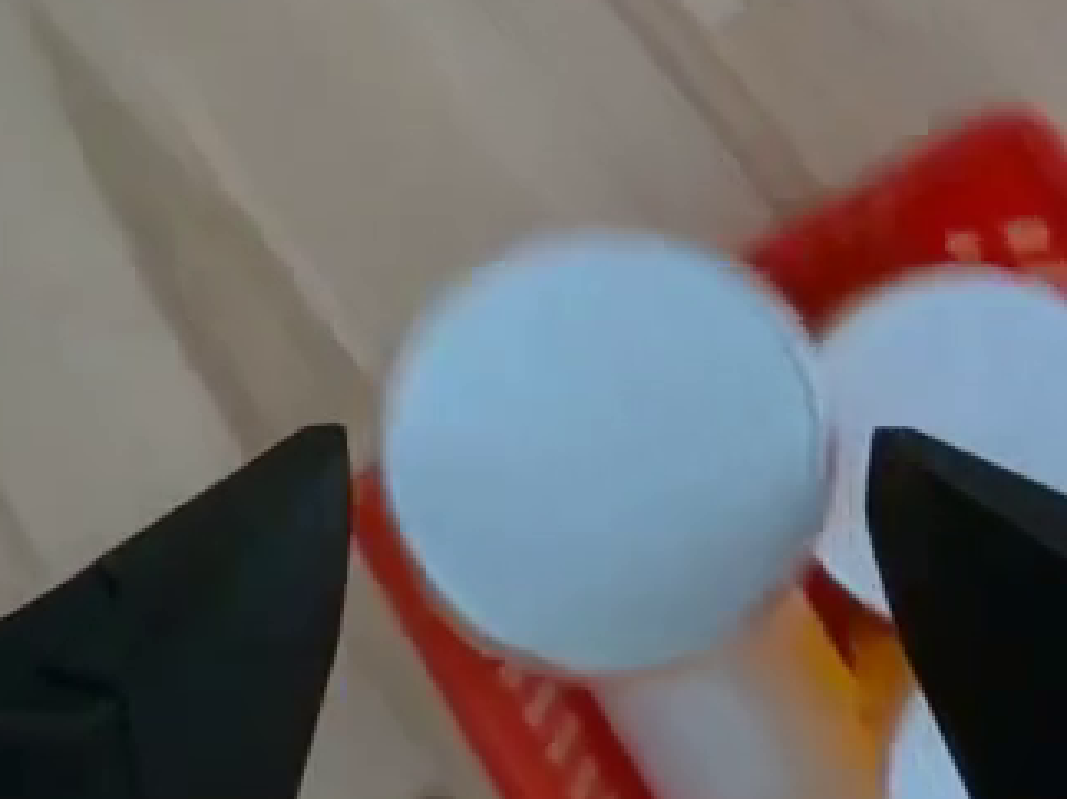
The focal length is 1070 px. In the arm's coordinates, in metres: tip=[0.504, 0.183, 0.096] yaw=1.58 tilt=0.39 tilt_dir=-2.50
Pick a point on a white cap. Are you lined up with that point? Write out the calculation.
White cap: at (602, 453)
Spot straight below the gripper: (622, 466)
Gap right in the picture ~ -0.001 m
Gap up in the picture ~ 0.001 m
Picture right, in the arm's axes = (cos(yaw), sin(yaw)) = (cos(1.58), sin(1.58)) = (-0.009, 1.000)
Picture up, in the arm's axes = (-sin(yaw), cos(yaw)) = (-1.000, -0.009)
Move = gap right * picture right + gap up * picture up = -0.001 * (-0.009, 1.000) + 0.001 * (-1.000, -0.009) = (-0.001, -0.001) m
Goal = tip + move = (0.504, 0.183) + (-0.001, -0.001) = (0.503, 0.182) m
Length of the move = sqrt((-0.001)**2 + (-0.001)**2) = 0.001 m
Lined up (within 0.02 m)? 0.001 < 0.02, so yes
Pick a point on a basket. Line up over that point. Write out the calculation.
Basket: at (1035, 212)
Spot straight below the gripper: (622, 466)
Gap right in the picture ~ 0.049 m
Gap up in the picture ~ 0.027 m
Picture right, in the arm's axes = (cos(yaw), sin(yaw)) = (cos(1.58), sin(1.58)) = (-0.009, 1.000)
Picture up, in the arm's axes = (-sin(yaw), cos(yaw)) = (-1.000, -0.009)
Move = gap right * picture right + gap up * picture up = 0.049 * (-0.009, 1.000) + 0.027 * (-1.000, -0.009) = (-0.027, 0.049) m
Goal = tip + move = (0.504, 0.183) + (-0.027, 0.049) = (0.477, 0.232) m
Length of the move = sqrt((-0.027)**2 + 0.049**2) = 0.056 m
Lined up before moving (within 0.02 m)? 0.056 >= 0.02, so no
